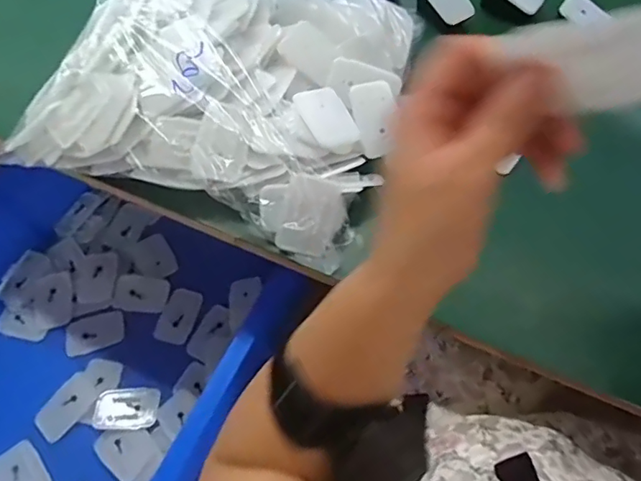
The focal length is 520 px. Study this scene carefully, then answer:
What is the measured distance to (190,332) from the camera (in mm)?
691

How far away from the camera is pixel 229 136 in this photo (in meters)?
0.458

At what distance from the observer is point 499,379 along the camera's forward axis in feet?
1.597

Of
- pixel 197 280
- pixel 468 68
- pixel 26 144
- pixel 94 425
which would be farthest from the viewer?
pixel 197 280

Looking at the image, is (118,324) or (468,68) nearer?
(468,68)

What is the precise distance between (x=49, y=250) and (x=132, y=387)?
223mm

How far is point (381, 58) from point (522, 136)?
290 mm

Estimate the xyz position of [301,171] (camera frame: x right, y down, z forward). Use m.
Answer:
(-0.015, -0.060, 0.436)

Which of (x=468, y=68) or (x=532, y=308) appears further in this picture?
(x=532, y=308)

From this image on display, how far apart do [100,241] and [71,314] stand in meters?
0.101

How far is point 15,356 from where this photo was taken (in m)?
0.686

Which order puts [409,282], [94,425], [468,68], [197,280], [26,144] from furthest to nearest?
[197,280]
[94,425]
[26,144]
[409,282]
[468,68]

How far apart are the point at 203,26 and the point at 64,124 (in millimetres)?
154

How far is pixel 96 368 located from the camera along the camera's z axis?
0.675m

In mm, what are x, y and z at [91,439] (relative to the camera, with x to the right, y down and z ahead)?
(-252, 214, 638)

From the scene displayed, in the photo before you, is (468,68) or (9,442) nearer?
(468,68)

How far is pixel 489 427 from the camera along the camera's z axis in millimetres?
445

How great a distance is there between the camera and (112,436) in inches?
25.05

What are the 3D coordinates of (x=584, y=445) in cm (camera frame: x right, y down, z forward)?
(22.4, 16.9, 45.8)

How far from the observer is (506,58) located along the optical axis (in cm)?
20.4

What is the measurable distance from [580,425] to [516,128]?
0.349 meters

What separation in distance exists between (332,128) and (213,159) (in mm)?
108

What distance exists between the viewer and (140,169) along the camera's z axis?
0.471m
